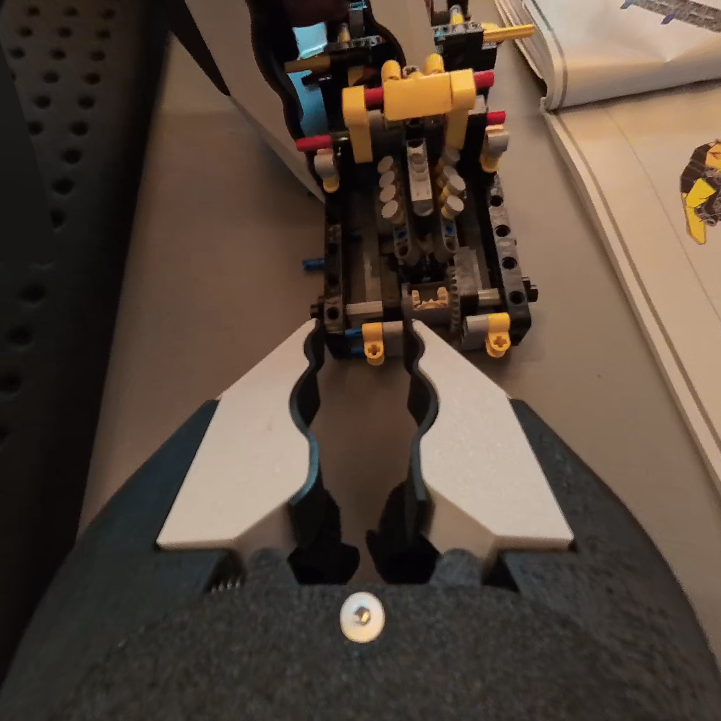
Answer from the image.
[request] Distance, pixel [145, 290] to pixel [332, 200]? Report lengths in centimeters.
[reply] approximately 10.8 centimeters
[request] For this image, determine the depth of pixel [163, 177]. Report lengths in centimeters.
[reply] approximately 22.3 centimeters
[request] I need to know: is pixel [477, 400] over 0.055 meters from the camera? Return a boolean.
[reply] true
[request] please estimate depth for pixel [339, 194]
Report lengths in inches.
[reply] approximately 6.9 inches
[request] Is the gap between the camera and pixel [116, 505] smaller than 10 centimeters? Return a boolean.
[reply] true
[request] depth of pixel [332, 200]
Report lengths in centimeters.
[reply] approximately 17.4 centimeters
